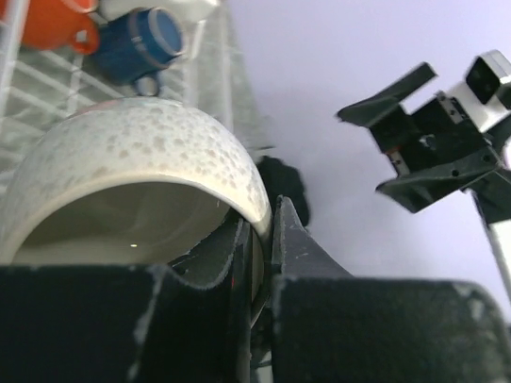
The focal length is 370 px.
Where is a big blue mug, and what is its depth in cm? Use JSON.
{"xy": [140, 42], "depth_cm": 34.9}
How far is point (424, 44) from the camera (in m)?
0.77
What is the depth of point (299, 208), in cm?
77.1
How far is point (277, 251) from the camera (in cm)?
9.0
